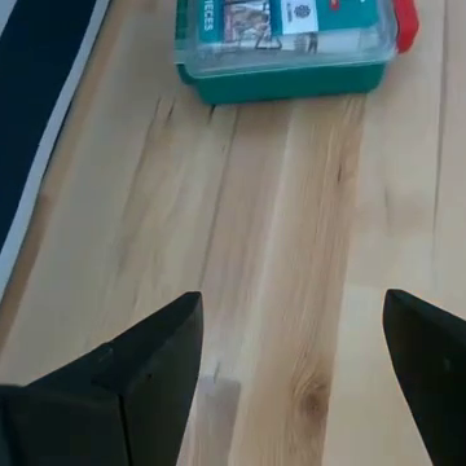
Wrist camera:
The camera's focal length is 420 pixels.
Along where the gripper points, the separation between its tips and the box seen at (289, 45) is 0.15 m.
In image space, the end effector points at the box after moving up.
